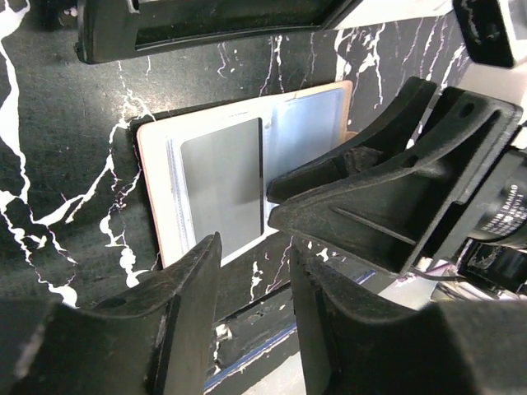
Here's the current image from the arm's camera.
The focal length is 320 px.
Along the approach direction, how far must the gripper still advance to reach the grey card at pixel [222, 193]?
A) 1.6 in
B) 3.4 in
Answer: A) 1.6 in
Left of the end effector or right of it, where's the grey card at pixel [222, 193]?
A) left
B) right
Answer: A) left
